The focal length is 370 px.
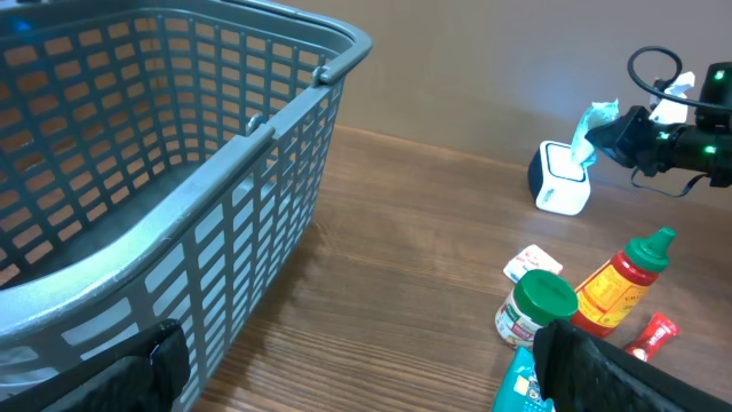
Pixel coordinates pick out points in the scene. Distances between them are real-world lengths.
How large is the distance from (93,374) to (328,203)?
0.54 m

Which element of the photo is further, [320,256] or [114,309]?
[320,256]

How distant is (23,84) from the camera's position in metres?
0.33

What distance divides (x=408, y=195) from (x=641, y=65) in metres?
0.48

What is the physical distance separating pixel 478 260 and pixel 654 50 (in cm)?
48.4

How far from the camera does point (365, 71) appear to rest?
73.8cm

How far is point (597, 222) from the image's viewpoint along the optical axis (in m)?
0.70

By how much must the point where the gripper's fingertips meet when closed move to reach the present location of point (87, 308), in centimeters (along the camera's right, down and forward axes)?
(-9.3, 0.0, 2.8)

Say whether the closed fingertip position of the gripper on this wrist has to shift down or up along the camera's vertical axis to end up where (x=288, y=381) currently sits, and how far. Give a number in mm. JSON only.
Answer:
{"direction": "down", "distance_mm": 146}

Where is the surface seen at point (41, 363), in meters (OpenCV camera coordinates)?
(-0.126, 0.061, 0.143)

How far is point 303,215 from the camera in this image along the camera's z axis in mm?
450

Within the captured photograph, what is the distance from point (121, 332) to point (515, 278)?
488 millimetres

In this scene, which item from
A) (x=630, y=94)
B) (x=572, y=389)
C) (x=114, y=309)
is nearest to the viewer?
(x=572, y=389)

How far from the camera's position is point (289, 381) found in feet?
1.25

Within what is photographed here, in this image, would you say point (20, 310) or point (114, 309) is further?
point (114, 309)

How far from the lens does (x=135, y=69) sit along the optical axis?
1.462 feet

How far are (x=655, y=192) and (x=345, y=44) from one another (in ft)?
2.64

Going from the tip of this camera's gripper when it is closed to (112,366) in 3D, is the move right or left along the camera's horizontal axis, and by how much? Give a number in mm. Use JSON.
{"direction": "left", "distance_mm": 47}

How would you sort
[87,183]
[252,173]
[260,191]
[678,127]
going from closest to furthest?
[252,173] < [260,191] < [87,183] < [678,127]

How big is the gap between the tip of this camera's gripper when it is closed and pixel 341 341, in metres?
0.35

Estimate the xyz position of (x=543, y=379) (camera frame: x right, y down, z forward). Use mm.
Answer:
(46, 45, 96)

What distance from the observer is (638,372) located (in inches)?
2.58

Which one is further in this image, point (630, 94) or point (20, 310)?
point (630, 94)

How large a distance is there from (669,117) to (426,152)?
1.320 feet

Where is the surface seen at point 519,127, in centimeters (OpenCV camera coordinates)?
(31.5, -16.4, 76.4)

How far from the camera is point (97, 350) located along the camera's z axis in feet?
0.54

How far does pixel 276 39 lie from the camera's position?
434 millimetres
